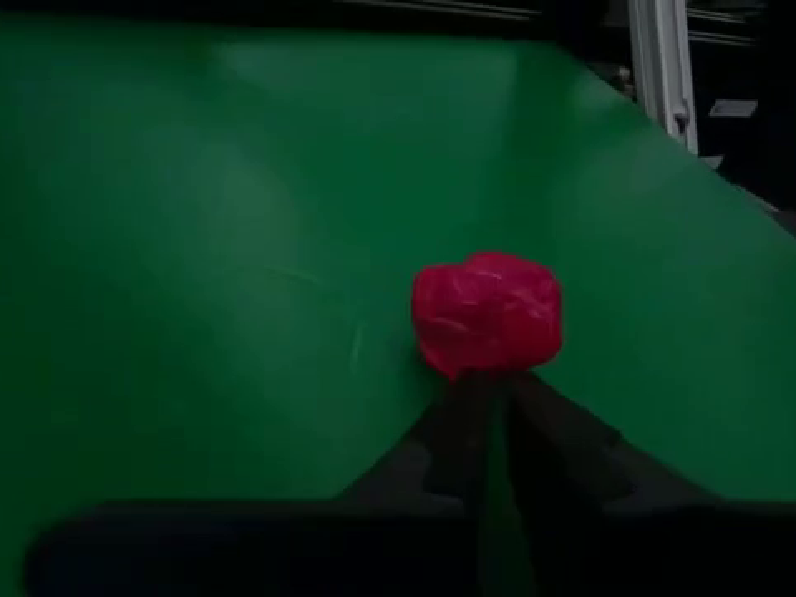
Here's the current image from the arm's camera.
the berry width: 3.0 cm
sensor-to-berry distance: 10.1 cm
